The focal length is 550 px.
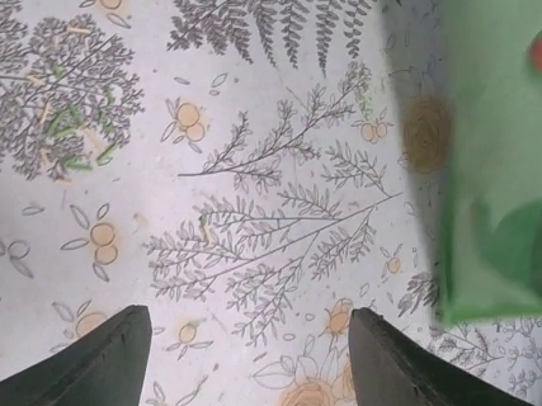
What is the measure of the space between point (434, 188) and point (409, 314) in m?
0.076

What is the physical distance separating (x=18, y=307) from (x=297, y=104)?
152 millimetres

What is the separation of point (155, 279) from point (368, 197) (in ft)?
0.417

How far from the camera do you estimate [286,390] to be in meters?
0.269

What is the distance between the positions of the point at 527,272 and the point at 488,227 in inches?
1.26

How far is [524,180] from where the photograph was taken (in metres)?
0.277

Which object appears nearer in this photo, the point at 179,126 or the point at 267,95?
the point at 179,126

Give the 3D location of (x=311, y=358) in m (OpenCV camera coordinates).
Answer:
(0.021, 0.081, 0.278)

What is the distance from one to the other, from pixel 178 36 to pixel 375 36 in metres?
0.114

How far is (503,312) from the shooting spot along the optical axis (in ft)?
1.064

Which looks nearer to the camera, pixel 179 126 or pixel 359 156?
pixel 179 126

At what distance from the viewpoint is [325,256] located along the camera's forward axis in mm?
279

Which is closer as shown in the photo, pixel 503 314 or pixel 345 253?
pixel 345 253

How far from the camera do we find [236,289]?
249mm

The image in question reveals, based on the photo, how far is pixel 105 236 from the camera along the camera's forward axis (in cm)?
21.2

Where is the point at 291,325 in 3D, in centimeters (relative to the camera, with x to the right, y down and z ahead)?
(1.0, 6.1, 26.8)

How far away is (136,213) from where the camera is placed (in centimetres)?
21.9

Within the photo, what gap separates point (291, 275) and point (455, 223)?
11.1 cm

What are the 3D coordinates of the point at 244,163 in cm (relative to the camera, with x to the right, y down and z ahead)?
(-1.2, -1.8, 24.8)

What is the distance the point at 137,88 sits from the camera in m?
0.217

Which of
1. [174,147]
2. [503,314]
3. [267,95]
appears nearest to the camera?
[174,147]

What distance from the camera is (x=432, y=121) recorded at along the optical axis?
0.322 m

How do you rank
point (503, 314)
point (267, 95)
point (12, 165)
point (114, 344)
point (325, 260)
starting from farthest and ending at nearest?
point (503, 314) > point (325, 260) > point (267, 95) > point (12, 165) > point (114, 344)
